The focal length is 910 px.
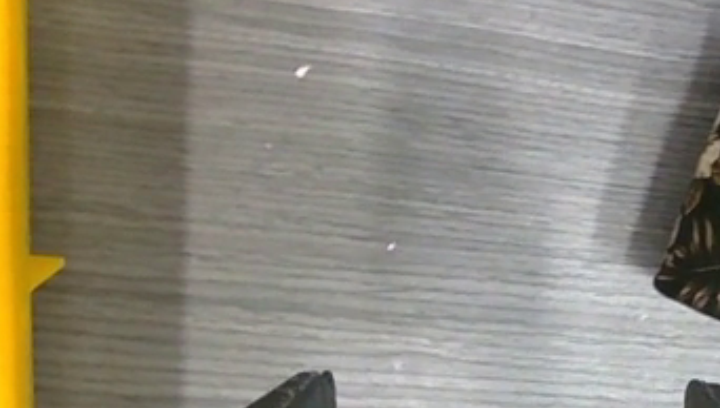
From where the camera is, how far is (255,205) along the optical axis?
0.720 feet

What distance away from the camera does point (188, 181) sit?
0.716ft

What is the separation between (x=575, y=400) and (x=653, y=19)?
0.10 m

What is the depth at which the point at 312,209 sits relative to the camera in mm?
220

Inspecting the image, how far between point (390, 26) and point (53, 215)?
8.7 cm

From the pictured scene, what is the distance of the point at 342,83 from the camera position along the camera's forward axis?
21.6 centimetres

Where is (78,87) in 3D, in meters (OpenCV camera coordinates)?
(-0.060, -0.025, 0.214)

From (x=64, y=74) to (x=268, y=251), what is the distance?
57 millimetres

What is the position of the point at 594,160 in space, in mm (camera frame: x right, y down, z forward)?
(58, -11, 220)

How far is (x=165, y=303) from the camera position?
22.2 centimetres

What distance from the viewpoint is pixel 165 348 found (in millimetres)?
224

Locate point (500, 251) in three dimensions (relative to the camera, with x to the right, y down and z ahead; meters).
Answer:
(0.035, 0.012, 0.223)

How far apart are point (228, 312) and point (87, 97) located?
5.7 cm

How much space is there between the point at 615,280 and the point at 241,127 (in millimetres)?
98

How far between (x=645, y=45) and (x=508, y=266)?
0.06m

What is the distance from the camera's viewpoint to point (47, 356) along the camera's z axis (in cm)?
22.4

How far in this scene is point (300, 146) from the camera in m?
0.22

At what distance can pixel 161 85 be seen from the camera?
0.21 m
